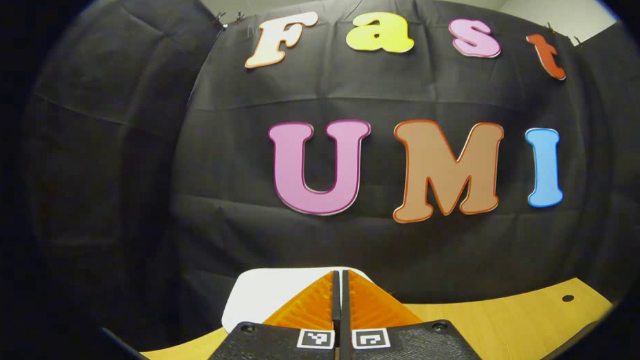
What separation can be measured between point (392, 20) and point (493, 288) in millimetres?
1097

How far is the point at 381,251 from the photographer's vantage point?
1.856 ft

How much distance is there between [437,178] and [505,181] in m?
0.215

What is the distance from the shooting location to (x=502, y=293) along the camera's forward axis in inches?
16.80

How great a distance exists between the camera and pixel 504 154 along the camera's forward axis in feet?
1.406

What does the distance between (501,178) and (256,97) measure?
0.807m

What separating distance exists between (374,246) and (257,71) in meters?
0.762

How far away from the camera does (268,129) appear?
64.8 centimetres

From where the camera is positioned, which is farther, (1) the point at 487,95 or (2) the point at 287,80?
(2) the point at 287,80

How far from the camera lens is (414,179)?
1.661ft

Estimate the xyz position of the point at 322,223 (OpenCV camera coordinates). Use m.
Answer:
(0.006, 0.142, 0.612)

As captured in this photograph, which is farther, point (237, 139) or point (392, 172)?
point (237, 139)

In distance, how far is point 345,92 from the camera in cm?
56.7

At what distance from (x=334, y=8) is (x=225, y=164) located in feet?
2.624

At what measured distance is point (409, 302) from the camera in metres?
0.552

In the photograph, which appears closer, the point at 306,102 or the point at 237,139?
the point at 306,102

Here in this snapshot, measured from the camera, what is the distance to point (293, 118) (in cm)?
61.7

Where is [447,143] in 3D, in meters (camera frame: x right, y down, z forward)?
(0.317, -0.100, 0.470)

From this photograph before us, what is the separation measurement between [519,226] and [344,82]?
71.4 cm

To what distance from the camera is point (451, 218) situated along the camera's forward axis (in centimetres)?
49.3

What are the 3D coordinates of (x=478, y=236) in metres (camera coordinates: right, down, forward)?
(0.430, 0.190, 0.467)
